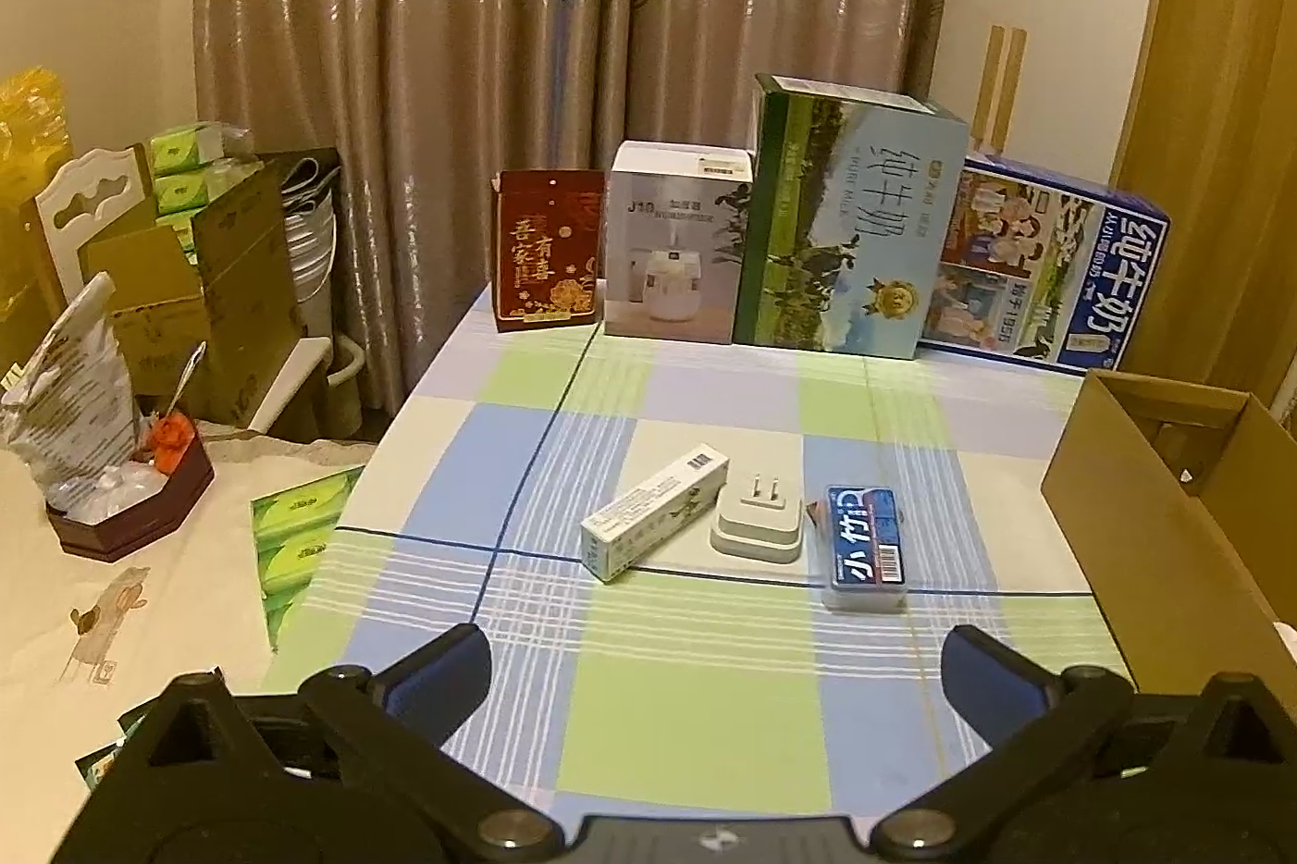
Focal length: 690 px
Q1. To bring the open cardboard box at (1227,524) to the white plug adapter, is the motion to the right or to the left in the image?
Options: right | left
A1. left

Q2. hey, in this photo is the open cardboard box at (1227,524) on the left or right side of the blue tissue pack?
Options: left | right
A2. right

